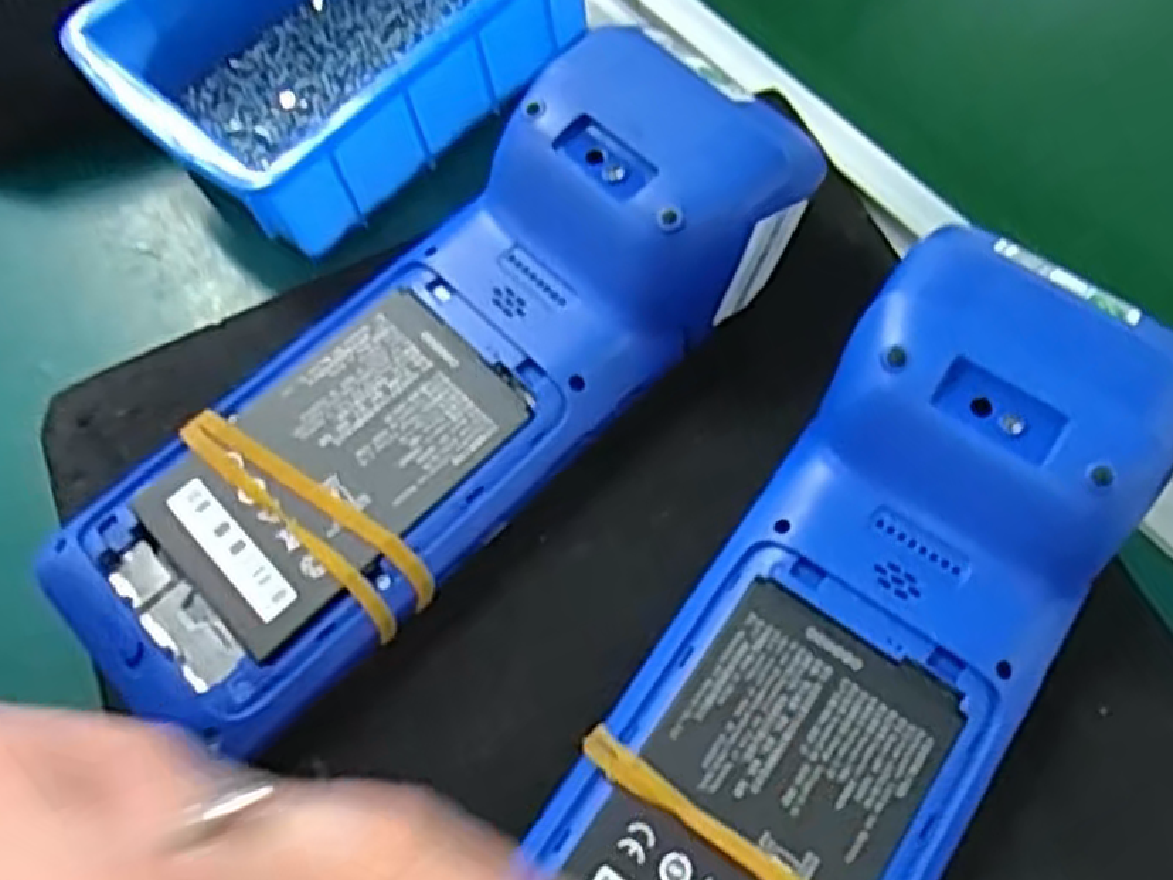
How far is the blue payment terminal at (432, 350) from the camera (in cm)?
29.6
